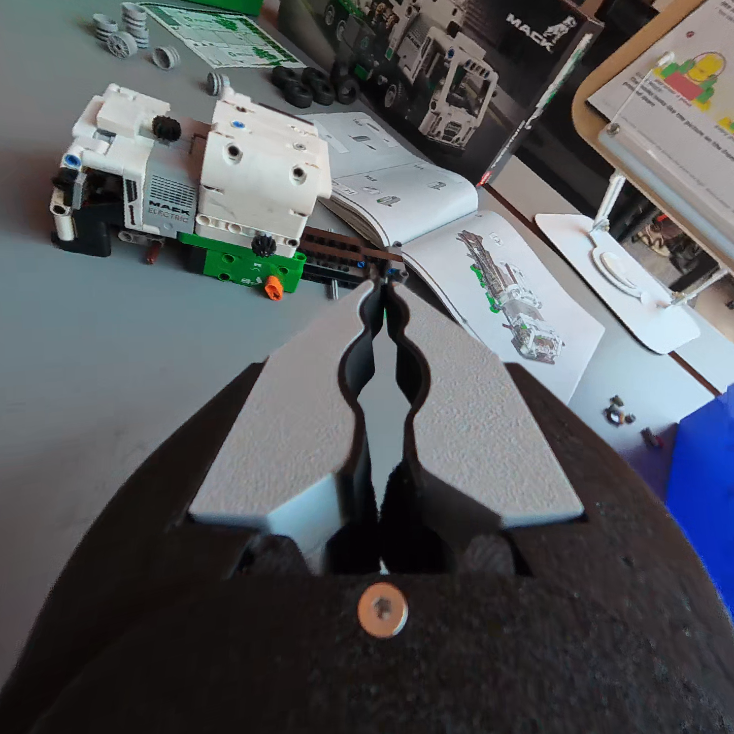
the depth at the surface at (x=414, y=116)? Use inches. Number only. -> 18.1
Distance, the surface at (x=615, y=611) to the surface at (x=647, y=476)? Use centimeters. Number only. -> 32.0
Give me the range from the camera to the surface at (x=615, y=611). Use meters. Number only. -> 0.054
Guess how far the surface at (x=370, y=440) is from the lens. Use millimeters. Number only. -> 237
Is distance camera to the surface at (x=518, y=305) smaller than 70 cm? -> yes
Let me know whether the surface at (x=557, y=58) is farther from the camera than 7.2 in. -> yes
